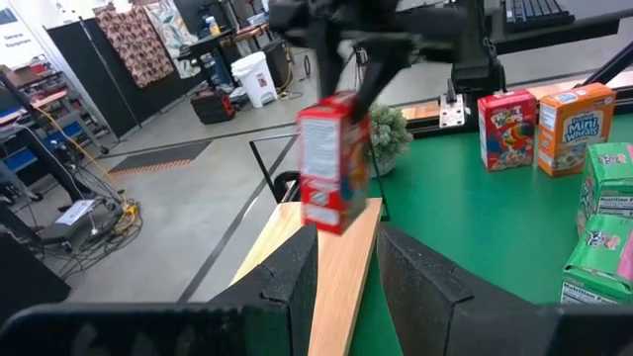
**How far off is the spot at <79, 81> from whoever took this picture? (Unit: m) Answer in JSON.**
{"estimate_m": 4.36}

**What distance separates the held box at pixel <332, 162> from the camera? (Unit: m) Answer in JSON.**
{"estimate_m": 0.28}

**Could you estimate how far the spot at <182, 194> is from the camera? (Unit: m) Answer in JSON.**
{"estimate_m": 2.84}

**Range to the spot at <372, 202>? (Unit: m) Answer in JSON.**
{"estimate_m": 0.51}

**nearer the camera? the spot at <109, 269> or the spot at <486, 217>
Answer in JSON.**
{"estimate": "spot at <486, 217>"}

**Tell me the distance between the camera and the spot at <283, 84>. (Unit: m) Answer in JSON.**
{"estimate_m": 4.40}

**In this picture, how far from the camera is the spot at <55, 48>? (Unit: m) Answer in JSON.**
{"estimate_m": 4.12}

**Now find how far the spot at <182, 194> is from the held box at pixel <332, 162>. (Unit: m) Answer in JSON.**
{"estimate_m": 2.85}

